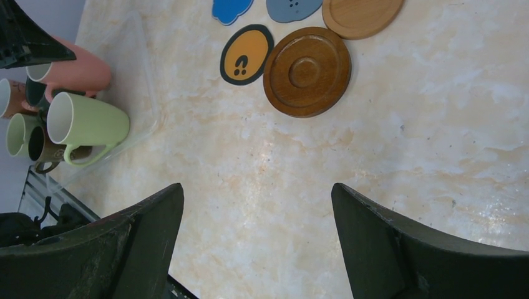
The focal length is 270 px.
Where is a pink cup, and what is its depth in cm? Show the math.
Position in the image: (82, 74)
Endpoints: (46, 98), (89, 52)
Size in the image = sqrt((89 - 46)**2 + (98 - 52)**2) = 63 px
Real size ~ 10.7 cm
Depth = focal length * real size / size in the image = 270 * 10.7 / 63 = 45.9 cm
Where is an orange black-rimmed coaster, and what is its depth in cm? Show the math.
Position in the image: (248, 47)
Endpoints: (233, 83), (258, 24)
Size in the image = sqrt((258 - 233)**2 + (83 - 24)**2) = 64 px
Real size ~ 8.8 cm
Depth = focal length * real size / size in the image = 270 * 8.8 / 64 = 37.1 cm
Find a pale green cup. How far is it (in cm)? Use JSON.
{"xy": [87, 123], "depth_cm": 42.0}
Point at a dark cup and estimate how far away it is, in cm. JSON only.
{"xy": [47, 152], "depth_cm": 47.2}
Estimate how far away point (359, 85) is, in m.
0.300
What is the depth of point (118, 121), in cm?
47.1
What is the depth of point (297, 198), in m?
0.324
